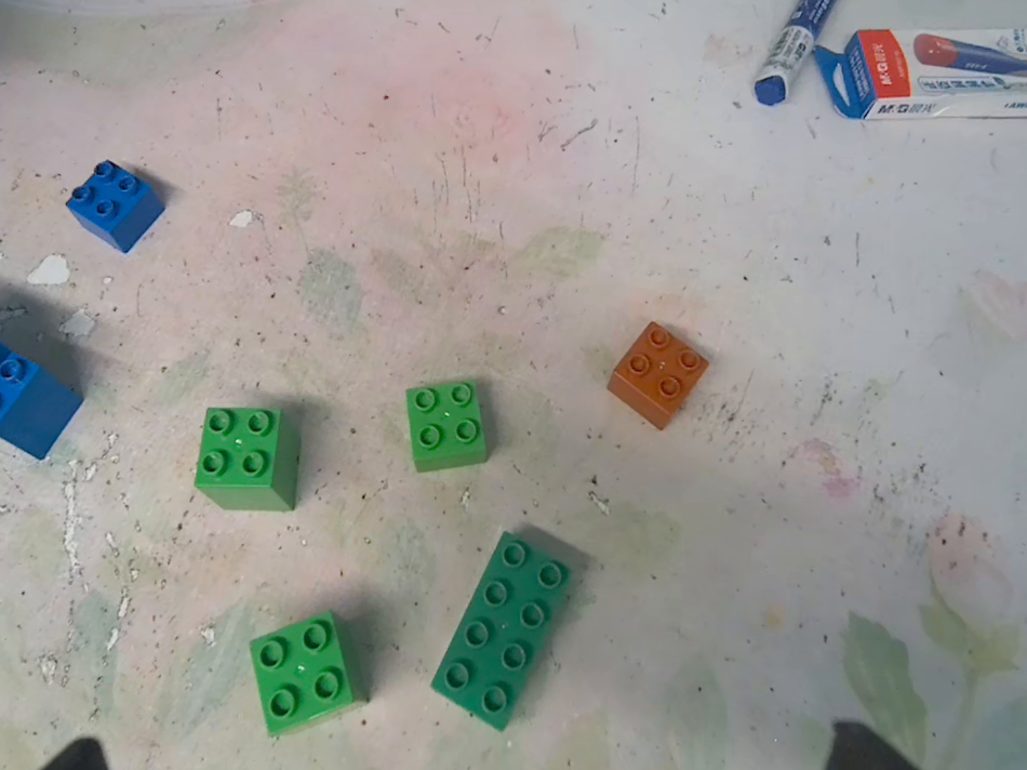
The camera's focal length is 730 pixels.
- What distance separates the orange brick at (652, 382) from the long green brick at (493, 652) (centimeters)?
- 12.7 cm
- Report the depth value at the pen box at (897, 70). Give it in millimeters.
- 391 mm
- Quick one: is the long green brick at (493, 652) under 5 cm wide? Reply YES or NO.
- YES
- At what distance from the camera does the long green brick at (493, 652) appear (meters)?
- 0.281 m
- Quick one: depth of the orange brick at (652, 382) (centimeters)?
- 32.3 cm
